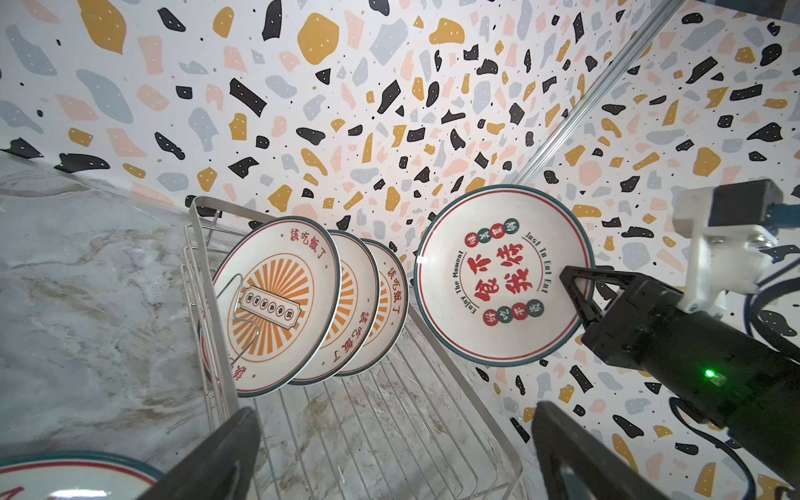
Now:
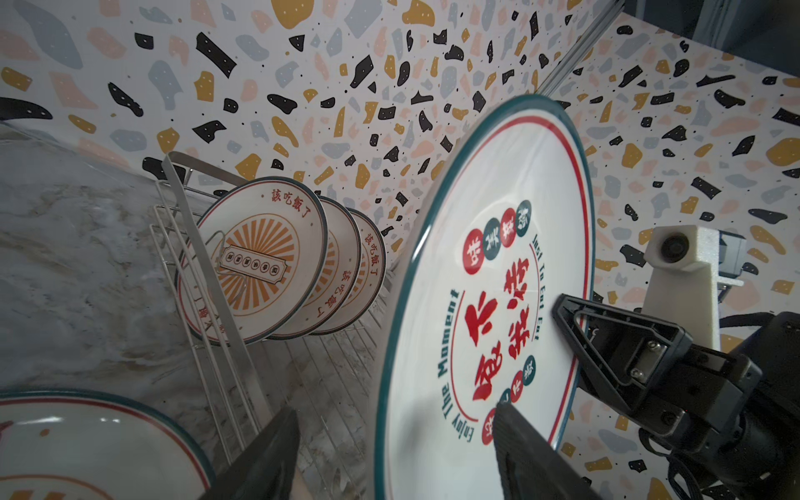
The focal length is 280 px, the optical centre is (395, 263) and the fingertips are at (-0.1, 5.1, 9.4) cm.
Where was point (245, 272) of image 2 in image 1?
[262, 315]
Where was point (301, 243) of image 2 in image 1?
[316, 285]
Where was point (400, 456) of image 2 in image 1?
out of view
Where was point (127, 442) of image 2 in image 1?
out of view
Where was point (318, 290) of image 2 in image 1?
[336, 331]
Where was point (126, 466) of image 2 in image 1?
out of view
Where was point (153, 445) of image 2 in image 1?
out of view
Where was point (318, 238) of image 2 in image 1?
[331, 281]
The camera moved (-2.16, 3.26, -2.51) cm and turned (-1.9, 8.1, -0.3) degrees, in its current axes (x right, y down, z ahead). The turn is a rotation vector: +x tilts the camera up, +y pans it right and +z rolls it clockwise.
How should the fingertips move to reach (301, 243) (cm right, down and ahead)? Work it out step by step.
Same point in image 1: (316, 285)
Lens distortion: small, but non-square pixels can throw off triangulation
Estimated depth ≈ 30.0 cm
Right of the camera ≈ -10.0 cm
Down from the camera ≈ -1.9 cm
From the fingertips = (right, down, depth) - fingertips = (-10.0, -1.9, 30.0) - (-0.1, 5.1, 9.4) = (-9.9, -7.0, 20.6) cm
Between the fingers? no
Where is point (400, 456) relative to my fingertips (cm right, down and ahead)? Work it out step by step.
Same point in image 1: out of view, so can't triangulate
Estimated depth ≈ 9.7 cm
Right of the camera ≈ 0.2 cm
Down from the camera ≈ 6.2 cm
From the fingertips = (right, down, depth) - fingertips = (0.2, 6.2, 9.7) - (-0.1, 5.1, 9.4) = (0.3, 1.1, 0.3) cm
Between the fingers? maybe
